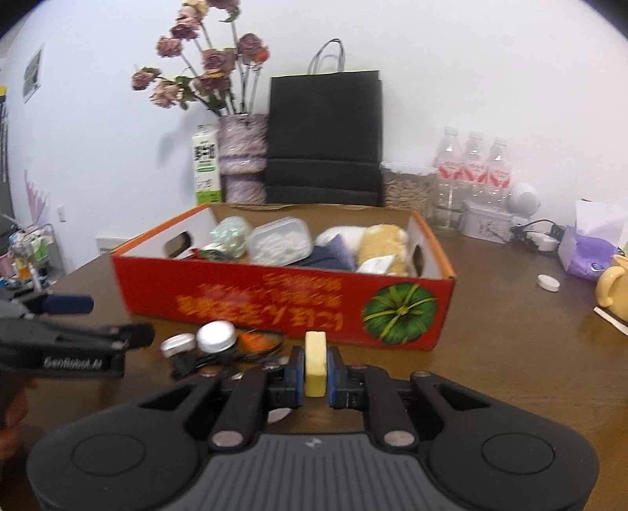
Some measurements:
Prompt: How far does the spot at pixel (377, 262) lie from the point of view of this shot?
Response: Approximately 299mm.

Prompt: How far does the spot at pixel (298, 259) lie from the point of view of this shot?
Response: Approximately 315mm.

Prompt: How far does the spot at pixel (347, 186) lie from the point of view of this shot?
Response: Approximately 597mm.

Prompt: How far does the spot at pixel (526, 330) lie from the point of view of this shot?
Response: Approximately 259mm.

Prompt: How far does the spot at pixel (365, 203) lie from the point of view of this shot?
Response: Approximately 599mm.

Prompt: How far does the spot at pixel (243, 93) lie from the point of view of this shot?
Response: Approximately 547mm.

